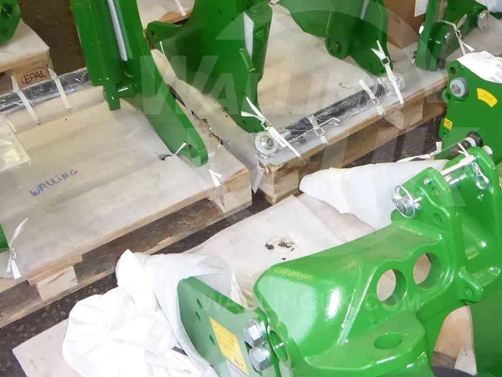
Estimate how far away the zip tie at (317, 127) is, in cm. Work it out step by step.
Edges: (310, 115), (327, 145)
Physical size ≈ 10.7 cm
Size in pixels = √((327 − 310)² + (145 − 115)²) = 34 px
Focal length ≈ 710 px
Distance = focal length × physical size / size in pixels = 710 × 10.7 / 34 = 223.4 cm
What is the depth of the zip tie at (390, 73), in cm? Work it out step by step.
Edges: (376, 44), (404, 99)
Physical size ≈ 20.8 cm
Size in pixels = √((404 − 376)² + (99 − 44)²) = 62 px
Distance = focal length × physical size / size in pixels = 710 × 20.8 / 62 = 238.2 cm
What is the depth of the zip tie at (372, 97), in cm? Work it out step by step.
Edges: (361, 78), (384, 114)
Physical size ≈ 13.9 cm
Size in pixels = √((384 − 361)² + (114 − 78)²) = 43 px
Distance = focal length × physical size / size in pixels = 710 × 13.9 / 43 = 229.5 cm
